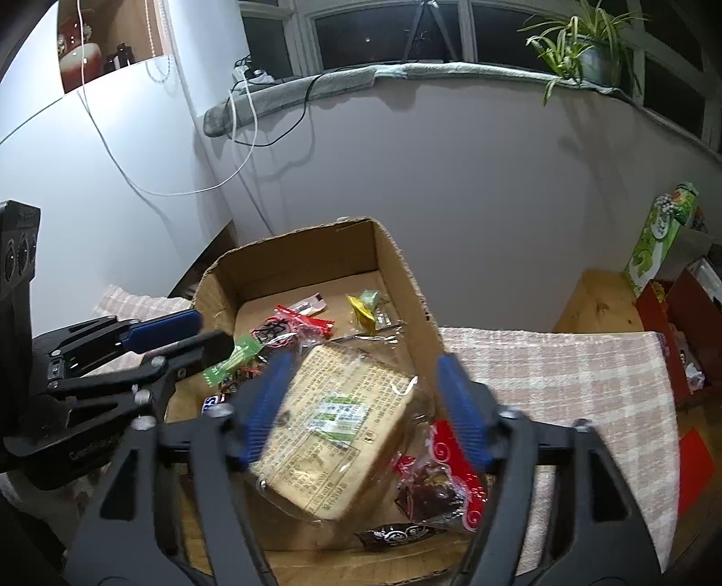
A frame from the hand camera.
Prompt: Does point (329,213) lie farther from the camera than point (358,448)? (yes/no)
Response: yes

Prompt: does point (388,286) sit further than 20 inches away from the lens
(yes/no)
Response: no

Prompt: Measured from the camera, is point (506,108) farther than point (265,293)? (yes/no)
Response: yes

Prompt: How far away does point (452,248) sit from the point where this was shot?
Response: The depth is 24 inches.

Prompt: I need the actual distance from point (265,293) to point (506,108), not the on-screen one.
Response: About 19 inches.

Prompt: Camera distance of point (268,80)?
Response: 23 inches.

